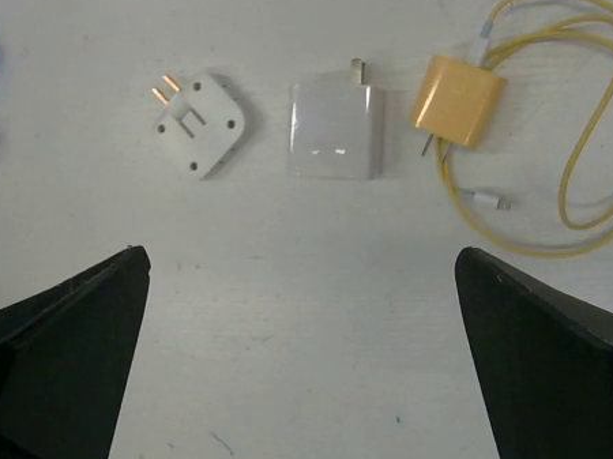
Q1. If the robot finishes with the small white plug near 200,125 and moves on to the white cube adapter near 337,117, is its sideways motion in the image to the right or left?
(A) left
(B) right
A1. B

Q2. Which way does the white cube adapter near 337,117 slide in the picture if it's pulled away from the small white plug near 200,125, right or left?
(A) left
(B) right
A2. B

